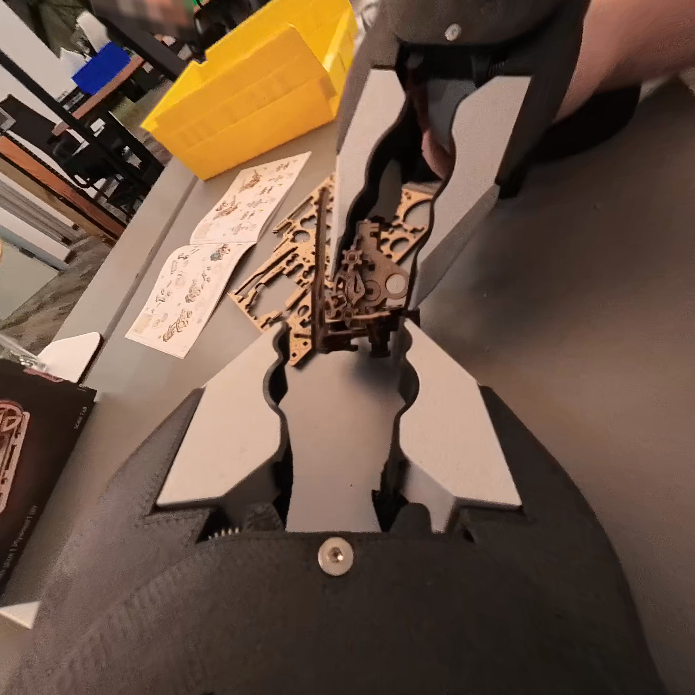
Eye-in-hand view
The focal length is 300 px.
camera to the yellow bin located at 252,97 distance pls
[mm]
The camera is 386 mm from the yellow bin located at 252,97.
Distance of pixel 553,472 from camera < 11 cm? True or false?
True.
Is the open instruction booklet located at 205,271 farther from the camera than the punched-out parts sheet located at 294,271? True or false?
True.
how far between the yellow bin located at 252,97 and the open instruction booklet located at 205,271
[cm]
About 24.3 cm.
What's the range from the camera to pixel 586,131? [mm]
I'd estimate 201 mm.
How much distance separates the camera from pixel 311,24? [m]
Somewhere near 0.462 m.
